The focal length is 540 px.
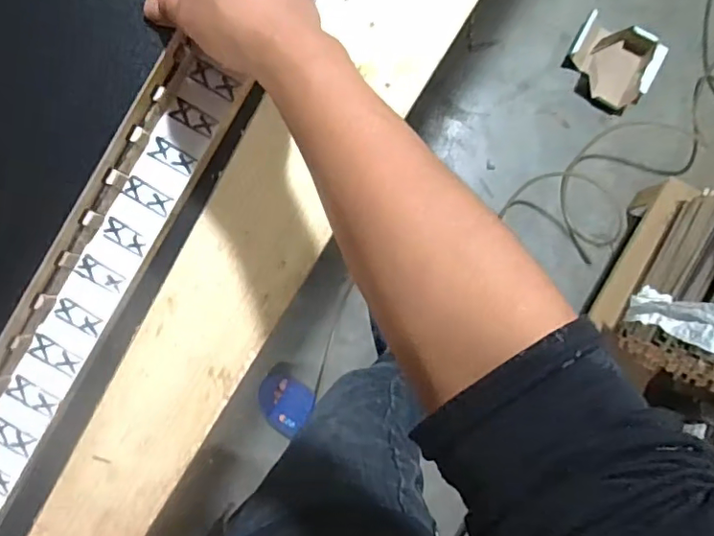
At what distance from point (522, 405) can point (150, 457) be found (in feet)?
0.960

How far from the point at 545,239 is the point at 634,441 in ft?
3.539

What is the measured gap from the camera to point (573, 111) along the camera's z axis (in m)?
1.194

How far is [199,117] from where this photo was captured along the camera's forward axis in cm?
37.2

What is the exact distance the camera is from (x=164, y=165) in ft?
1.214

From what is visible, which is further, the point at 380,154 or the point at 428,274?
the point at 380,154

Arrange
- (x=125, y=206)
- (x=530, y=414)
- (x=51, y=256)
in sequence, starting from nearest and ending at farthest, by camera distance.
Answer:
1. (x=530, y=414)
2. (x=51, y=256)
3. (x=125, y=206)

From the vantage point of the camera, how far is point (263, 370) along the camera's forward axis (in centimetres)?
114.5

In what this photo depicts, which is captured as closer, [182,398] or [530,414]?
[530,414]

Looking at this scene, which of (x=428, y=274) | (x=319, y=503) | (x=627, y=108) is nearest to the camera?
(x=428, y=274)

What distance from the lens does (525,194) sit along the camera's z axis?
120.6 cm

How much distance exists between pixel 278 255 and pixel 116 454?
0.606 feet

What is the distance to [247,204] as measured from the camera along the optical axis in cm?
39.2

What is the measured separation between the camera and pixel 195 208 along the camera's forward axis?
0.388 metres

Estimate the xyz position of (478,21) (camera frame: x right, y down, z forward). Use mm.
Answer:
(256, -524, 1183)

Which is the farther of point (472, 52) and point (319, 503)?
point (472, 52)

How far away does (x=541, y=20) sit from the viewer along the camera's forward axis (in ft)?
3.938

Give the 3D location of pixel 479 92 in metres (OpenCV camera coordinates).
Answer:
(0.260, -0.377, 1.192)

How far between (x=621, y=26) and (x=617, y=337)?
0.651 m

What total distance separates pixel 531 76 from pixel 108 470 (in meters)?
1.134

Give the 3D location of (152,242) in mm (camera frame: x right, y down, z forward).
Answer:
(-142, -18, 369)

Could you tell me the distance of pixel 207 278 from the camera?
0.389m

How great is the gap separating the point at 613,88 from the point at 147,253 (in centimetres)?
111.3
